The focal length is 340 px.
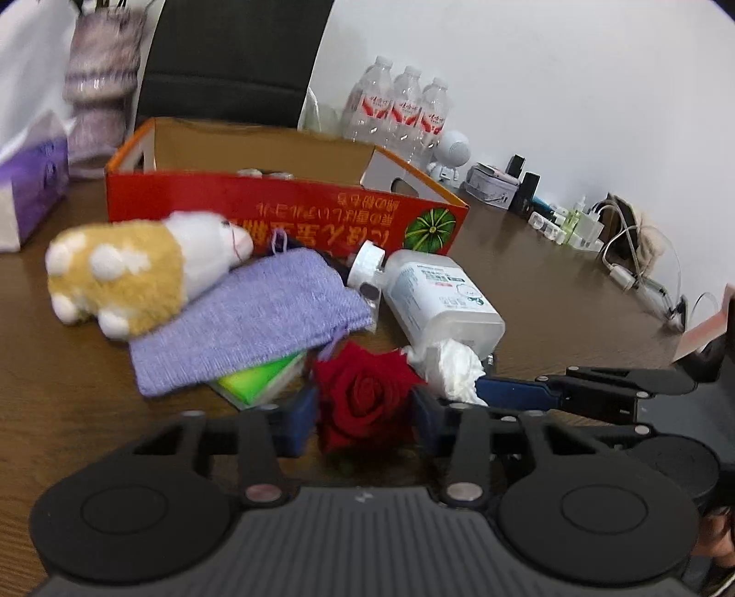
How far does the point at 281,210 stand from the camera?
0.250 m

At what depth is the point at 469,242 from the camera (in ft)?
1.511

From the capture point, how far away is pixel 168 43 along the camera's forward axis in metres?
0.309

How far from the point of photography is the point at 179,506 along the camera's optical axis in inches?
1.94

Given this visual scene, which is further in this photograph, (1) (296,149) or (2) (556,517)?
(1) (296,149)

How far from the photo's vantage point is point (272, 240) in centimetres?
25.1

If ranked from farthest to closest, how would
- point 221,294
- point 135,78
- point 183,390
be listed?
point 135,78
point 221,294
point 183,390

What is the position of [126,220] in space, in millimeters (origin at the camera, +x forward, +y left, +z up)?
(200, 173, 65)

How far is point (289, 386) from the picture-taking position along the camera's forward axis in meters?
0.176

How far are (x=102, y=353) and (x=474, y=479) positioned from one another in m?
0.192

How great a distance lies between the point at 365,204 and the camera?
0.276 meters

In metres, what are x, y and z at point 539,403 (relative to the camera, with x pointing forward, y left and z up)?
(0.171, -0.098, -0.053)

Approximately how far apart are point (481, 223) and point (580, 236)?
0.350 meters

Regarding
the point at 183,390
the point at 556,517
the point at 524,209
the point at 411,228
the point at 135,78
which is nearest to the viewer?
the point at 556,517

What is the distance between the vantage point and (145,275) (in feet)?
0.454

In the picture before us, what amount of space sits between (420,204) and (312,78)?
16.33 inches

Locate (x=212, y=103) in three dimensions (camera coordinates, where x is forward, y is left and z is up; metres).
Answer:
(0.397, 0.221, 0.297)

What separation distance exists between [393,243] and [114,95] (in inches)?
18.20

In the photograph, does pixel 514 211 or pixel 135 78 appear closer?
pixel 135 78

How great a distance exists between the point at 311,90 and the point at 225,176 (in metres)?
0.441

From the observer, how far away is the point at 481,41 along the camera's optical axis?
53.6cm

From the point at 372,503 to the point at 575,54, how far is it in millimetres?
1035
